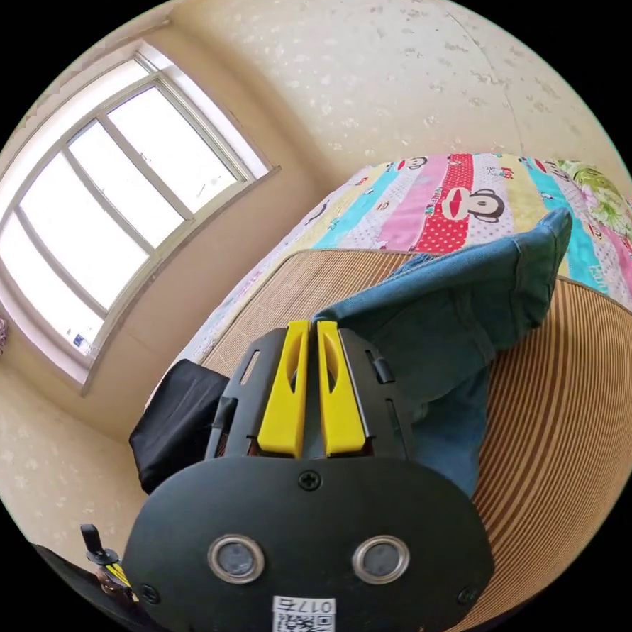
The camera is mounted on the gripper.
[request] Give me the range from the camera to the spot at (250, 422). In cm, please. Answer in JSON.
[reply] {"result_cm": 6.1}
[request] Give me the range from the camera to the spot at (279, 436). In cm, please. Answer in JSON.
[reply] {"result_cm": 5.8}
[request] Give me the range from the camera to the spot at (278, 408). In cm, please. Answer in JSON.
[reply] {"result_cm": 6.6}
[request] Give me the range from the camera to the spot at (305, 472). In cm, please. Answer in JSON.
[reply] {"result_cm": 4.4}
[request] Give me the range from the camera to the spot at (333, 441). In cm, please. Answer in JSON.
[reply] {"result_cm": 5.8}
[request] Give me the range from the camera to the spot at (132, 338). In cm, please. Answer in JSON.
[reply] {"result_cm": 77.0}
